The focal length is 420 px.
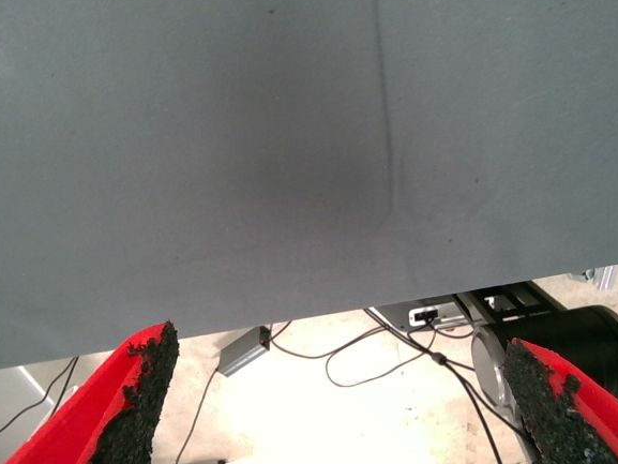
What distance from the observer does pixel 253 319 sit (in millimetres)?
266

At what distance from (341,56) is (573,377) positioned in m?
0.156

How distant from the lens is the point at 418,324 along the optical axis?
41.22 inches

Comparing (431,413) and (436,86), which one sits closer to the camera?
(436,86)

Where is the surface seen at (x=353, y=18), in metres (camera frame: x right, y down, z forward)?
(0.019, -0.091, 0.180)

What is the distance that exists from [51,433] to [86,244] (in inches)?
7.44

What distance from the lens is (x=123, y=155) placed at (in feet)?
0.668

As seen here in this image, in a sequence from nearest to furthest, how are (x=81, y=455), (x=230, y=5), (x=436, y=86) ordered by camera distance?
1. (x=81, y=455)
2. (x=230, y=5)
3. (x=436, y=86)

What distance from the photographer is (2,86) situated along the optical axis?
0.184m

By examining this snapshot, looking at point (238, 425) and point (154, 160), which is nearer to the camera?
point (154, 160)

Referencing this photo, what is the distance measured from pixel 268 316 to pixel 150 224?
0.306ft

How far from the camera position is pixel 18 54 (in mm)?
178

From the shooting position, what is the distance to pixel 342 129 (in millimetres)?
204

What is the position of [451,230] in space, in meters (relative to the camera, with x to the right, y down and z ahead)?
(0.082, -0.001, 0.241)

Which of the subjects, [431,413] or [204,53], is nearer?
[204,53]

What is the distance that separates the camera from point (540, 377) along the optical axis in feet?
0.278

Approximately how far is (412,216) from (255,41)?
0.122 meters

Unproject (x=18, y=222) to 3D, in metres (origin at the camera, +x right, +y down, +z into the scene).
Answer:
(-0.155, -0.005, 0.219)

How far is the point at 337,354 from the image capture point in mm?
1566

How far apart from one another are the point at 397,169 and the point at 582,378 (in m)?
0.153

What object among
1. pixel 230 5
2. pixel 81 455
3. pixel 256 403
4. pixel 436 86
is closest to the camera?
pixel 81 455

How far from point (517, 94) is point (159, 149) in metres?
0.176

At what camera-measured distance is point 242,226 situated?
9.03 inches
